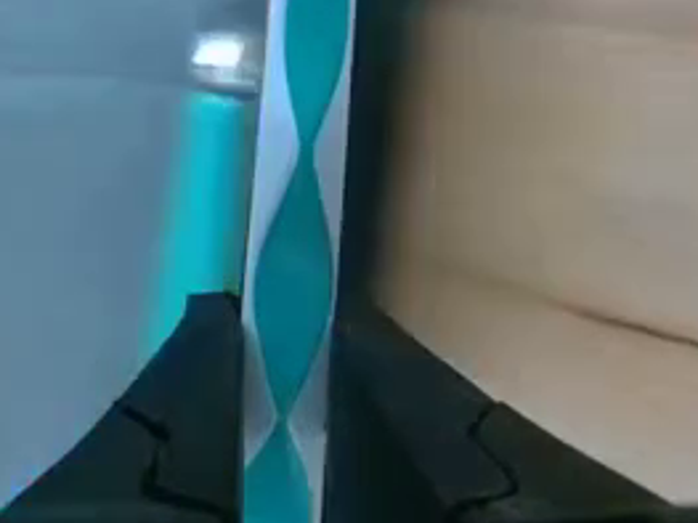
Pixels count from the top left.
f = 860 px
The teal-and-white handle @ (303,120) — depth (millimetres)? Approximately 95 mm
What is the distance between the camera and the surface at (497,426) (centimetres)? Approximately 7.4 cm
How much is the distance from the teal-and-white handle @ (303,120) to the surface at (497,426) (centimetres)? Approximately 3.9 cm
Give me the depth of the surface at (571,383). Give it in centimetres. Approximately 17.3 cm
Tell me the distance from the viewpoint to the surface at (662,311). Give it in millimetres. Approximately 163 mm
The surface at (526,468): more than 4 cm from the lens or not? Yes
